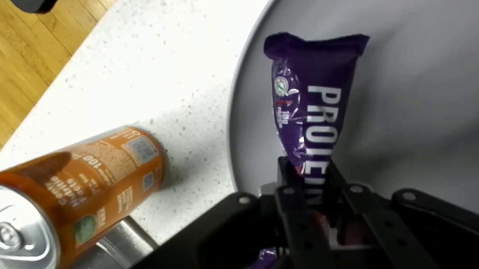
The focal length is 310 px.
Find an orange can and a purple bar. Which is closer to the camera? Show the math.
Orange can: at (87, 181), depth ≈ 16.0 cm
Purple bar: at (313, 100), depth ≈ 13.4 cm
Compare the depths: 13.4 < 16.0
Closer to the camera: purple bar
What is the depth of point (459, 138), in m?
0.182
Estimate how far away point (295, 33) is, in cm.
18.2
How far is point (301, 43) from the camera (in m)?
0.133
